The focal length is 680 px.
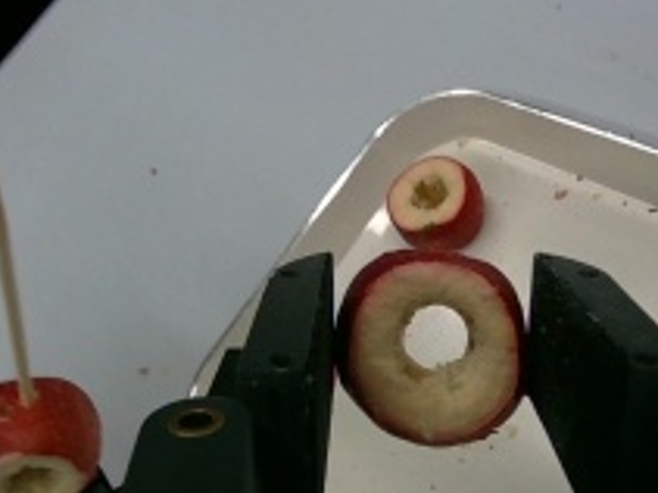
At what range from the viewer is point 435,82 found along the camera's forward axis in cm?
25.6

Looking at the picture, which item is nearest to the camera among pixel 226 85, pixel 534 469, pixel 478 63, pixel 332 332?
pixel 332 332

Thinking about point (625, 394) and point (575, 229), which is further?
point (575, 229)

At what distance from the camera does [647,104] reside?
206 millimetres

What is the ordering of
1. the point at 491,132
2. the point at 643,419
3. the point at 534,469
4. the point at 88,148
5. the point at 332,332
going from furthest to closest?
1. the point at 88,148
2. the point at 491,132
3. the point at 534,469
4. the point at 332,332
5. the point at 643,419

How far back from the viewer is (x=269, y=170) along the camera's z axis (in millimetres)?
281

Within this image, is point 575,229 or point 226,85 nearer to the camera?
point 575,229

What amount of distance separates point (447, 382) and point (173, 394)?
0.617 feet

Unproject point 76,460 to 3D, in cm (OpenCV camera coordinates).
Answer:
(-5.3, 4.6, 14.6)

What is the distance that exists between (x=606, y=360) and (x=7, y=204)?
367 millimetres

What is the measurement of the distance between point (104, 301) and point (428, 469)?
0.171m

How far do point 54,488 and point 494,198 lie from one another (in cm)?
14.7

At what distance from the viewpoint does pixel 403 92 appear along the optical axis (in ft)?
0.861

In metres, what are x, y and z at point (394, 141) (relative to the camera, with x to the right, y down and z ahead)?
(0.023, -0.036, 0.235)

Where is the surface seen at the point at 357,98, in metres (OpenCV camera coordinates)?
(0.012, -0.059, 0.274)

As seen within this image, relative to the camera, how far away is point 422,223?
20.3cm

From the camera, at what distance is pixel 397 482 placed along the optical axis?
0.618ft

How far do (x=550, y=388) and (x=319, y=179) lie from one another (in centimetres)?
18.4

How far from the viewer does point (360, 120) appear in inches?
10.54

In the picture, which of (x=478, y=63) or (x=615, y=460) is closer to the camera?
(x=615, y=460)

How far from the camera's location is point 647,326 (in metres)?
0.074

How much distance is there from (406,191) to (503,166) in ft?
0.113

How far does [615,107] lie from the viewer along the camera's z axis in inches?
8.31
